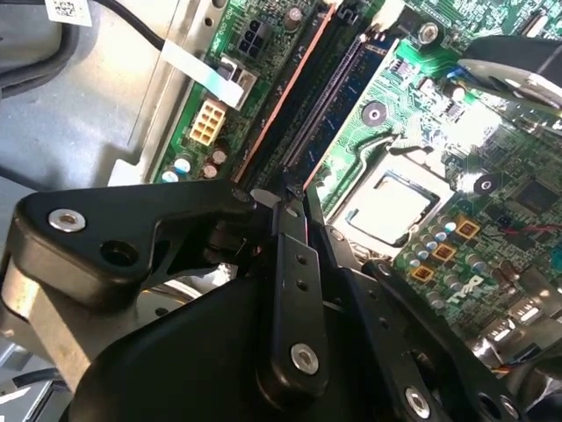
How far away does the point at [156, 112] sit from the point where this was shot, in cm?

17.8

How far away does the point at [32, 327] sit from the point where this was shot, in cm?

7.0

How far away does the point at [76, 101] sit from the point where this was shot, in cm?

17.8

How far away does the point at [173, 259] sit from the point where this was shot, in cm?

9.7

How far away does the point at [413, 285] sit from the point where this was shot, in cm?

22.0

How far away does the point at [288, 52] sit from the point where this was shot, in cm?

14.9

